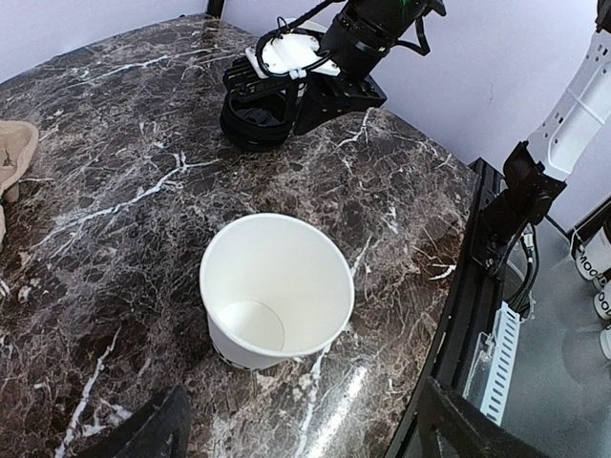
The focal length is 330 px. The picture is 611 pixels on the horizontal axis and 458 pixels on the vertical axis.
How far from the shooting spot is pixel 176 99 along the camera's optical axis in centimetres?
41.2

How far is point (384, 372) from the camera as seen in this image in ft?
0.91

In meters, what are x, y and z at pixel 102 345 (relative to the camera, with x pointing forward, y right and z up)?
(0.217, -0.154, -0.092)

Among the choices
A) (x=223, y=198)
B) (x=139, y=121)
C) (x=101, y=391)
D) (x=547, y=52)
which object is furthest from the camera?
(x=547, y=52)

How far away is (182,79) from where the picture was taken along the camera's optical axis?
1.462 feet

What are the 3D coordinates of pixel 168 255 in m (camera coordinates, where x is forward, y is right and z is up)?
(0.283, -0.117, -0.023)

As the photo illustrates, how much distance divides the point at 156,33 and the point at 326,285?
0.60 meters

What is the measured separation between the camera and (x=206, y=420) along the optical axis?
213mm

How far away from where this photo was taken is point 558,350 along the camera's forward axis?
14.05 inches

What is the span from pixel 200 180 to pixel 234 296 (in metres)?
0.15

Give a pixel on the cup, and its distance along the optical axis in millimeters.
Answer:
(278,287), 251 millimeters

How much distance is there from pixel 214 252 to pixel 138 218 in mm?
156

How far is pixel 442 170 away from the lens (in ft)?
1.68

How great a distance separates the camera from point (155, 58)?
46.4 cm

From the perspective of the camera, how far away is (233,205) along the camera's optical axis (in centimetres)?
33.7

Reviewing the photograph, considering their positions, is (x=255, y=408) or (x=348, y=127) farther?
(x=348, y=127)

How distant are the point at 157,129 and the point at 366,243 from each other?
0.944 feet
